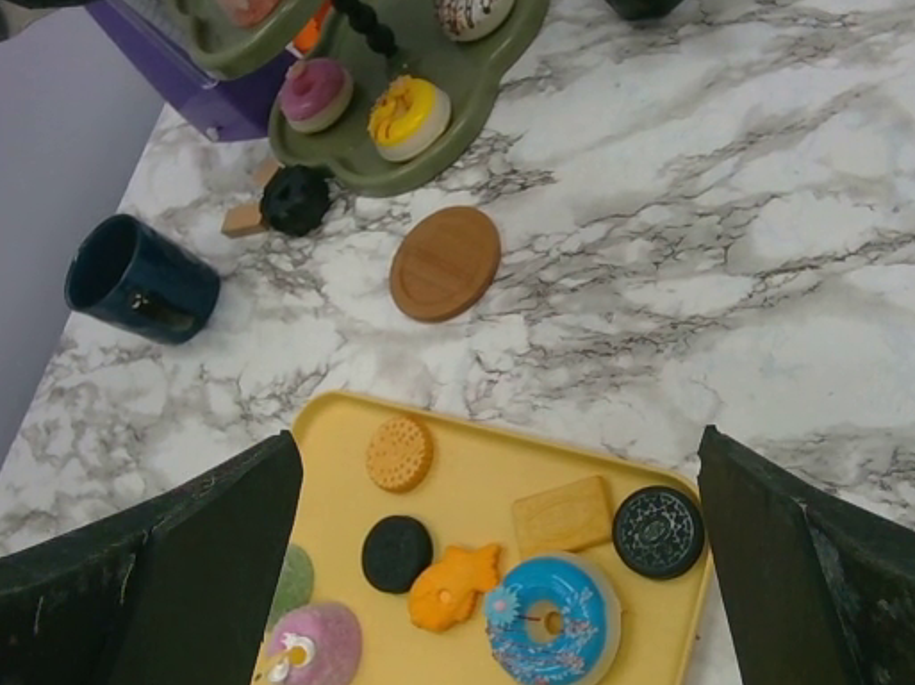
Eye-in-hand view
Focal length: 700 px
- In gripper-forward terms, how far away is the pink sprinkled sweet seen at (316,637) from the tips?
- ~5.6cm.
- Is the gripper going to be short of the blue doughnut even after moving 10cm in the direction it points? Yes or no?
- No.
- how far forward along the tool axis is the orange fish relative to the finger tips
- ~7.1cm.
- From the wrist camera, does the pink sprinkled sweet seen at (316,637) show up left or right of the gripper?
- Left.
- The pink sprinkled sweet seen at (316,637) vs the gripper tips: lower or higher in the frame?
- Lower.
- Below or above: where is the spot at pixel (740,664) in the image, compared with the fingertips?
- Below.
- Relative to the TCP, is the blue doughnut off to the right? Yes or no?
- Yes.
